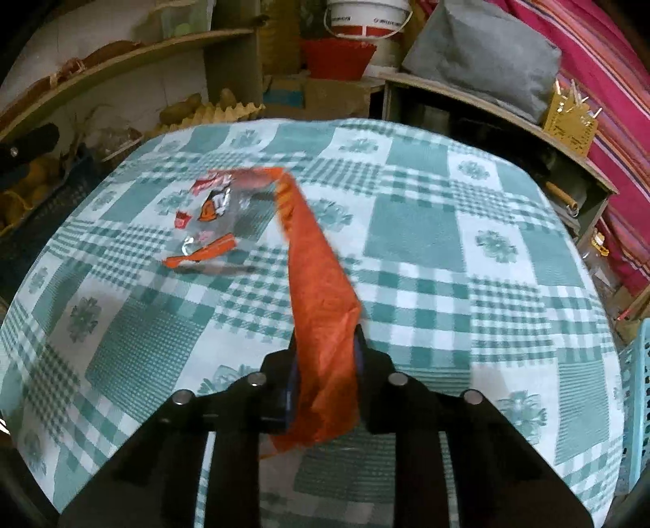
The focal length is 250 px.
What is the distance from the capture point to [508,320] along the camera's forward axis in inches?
5.43

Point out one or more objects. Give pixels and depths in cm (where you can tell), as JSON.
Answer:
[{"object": "checked table", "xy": [427, 243], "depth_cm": 18.5}, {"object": "clear wrapper", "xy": [211, 219]}, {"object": "orange wrapper", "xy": [321, 309]}]

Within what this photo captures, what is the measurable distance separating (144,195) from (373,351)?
0.302m

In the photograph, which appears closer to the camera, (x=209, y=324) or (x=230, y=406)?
(x=230, y=406)

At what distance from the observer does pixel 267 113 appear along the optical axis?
65.5 centimetres

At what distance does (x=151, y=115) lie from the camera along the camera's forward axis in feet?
1.735

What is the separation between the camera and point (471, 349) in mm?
127

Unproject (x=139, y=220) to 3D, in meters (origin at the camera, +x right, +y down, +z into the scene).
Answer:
(-0.193, -0.048, 0.204)

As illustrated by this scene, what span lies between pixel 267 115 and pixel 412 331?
0.763m

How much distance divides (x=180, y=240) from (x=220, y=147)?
0.191 metres

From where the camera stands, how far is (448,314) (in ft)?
0.472

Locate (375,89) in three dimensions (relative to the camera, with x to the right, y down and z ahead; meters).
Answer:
(0.130, -0.463, 0.526)

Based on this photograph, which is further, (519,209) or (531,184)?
(531,184)

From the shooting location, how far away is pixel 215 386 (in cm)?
11.4

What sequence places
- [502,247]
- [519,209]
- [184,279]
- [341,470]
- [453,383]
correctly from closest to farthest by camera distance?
[341,470], [453,383], [184,279], [502,247], [519,209]

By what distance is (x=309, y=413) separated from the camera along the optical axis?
0.095m

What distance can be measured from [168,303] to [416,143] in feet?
1.123

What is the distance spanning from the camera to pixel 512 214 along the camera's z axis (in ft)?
0.722
